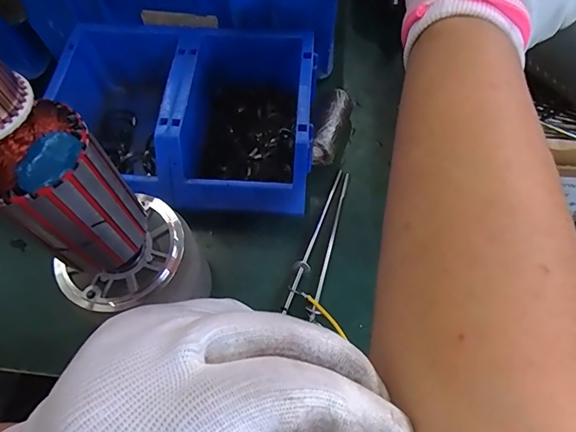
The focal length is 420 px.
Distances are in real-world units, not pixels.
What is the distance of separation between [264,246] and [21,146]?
0.22 metres

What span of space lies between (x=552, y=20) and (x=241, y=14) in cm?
23.5

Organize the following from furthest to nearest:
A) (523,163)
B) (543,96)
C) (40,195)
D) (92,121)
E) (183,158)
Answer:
(92,121)
(543,96)
(183,158)
(40,195)
(523,163)

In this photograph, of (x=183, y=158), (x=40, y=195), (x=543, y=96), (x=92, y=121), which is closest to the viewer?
(x=40, y=195)

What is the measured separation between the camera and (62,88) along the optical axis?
1.184ft

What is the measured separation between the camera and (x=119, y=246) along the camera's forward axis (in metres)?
0.22

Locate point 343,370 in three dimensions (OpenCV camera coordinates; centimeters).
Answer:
(1.5, 4.2, 11.3)

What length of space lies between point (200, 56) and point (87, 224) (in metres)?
0.22

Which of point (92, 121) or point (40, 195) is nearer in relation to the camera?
point (40, 195)

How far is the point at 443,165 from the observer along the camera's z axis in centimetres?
15.4

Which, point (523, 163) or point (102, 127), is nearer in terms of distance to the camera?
point (523, 163)

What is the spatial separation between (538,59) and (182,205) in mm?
326

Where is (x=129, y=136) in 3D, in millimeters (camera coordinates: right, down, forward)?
(-153, -77, 404)

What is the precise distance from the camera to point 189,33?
1.195 ft

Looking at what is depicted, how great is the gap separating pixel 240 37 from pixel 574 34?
271 mm

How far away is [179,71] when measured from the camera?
1.145ft

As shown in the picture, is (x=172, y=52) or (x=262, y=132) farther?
(x=262, y=132)

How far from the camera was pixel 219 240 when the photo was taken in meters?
0.35

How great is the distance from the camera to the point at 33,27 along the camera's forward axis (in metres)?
0.40

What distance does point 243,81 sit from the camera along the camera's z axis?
1.270 feet

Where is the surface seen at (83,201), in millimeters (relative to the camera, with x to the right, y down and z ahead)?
(-89, -7, 183)

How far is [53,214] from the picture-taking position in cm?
17.8

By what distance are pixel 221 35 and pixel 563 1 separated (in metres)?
0.26
